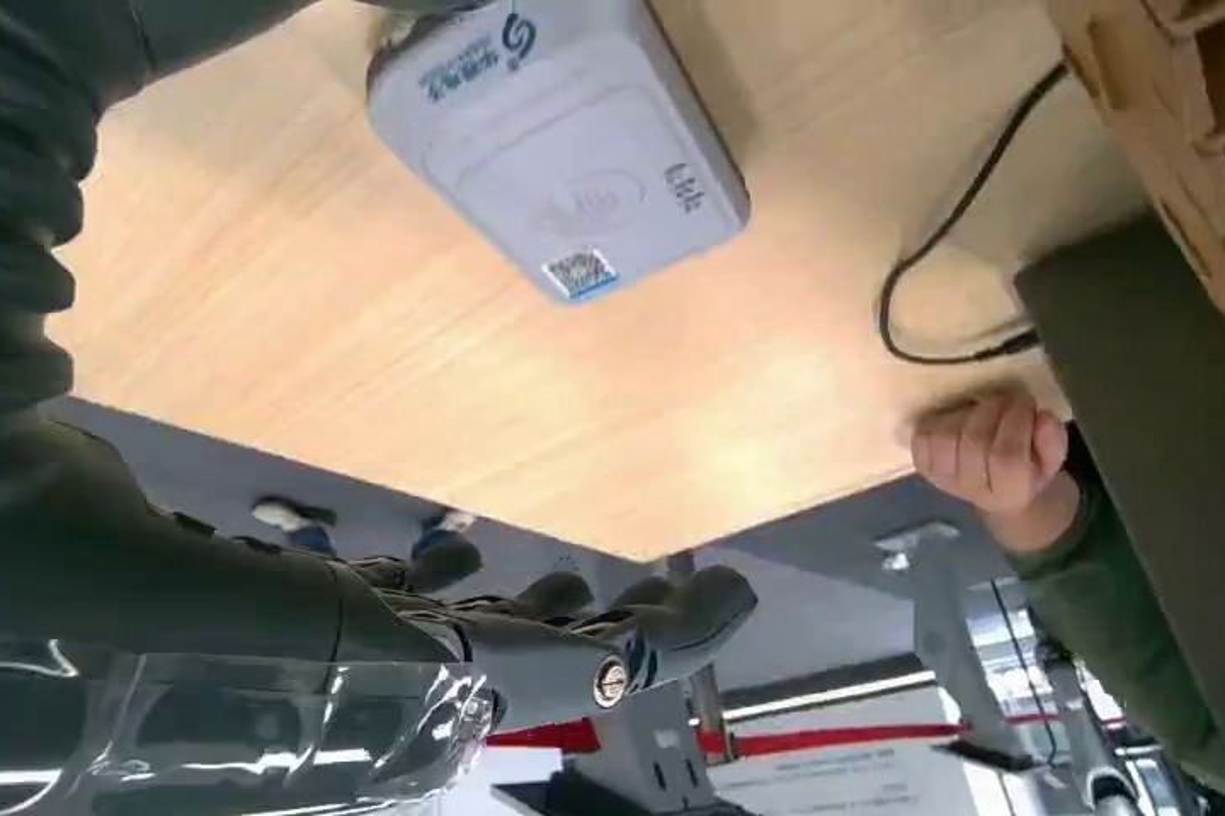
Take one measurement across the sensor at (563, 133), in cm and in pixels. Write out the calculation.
Real span ≈ 8.4 cm
Opposite edges: (444, 198), (681, 71)
Apparent span = √((681 − 444)² + (198 − 71)²) = 269 px
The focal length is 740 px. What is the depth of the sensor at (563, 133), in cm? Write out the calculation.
Depth = focal length × real span / apparent span = 740 × 8.4 / 269 = 23.1 cm
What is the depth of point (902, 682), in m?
5.80
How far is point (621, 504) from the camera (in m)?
0.59
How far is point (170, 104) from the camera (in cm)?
22.7
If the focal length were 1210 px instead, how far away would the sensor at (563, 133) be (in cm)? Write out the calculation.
Depth = focal length × real span / apparent span = 1210 × 8.4 / 269 = 37.8 cm
